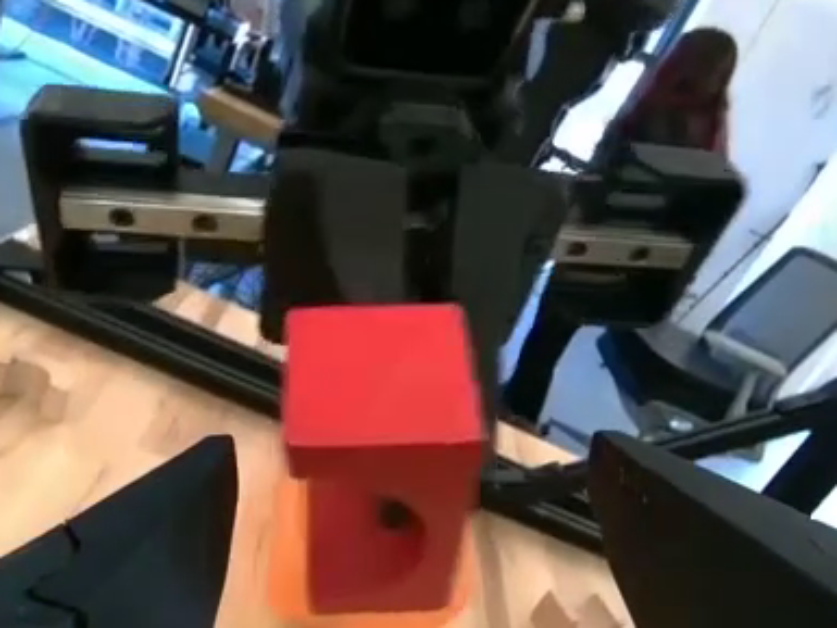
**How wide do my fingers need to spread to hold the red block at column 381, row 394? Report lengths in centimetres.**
2.9 centimetres

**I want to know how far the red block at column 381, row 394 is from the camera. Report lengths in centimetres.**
11.0 centimetres

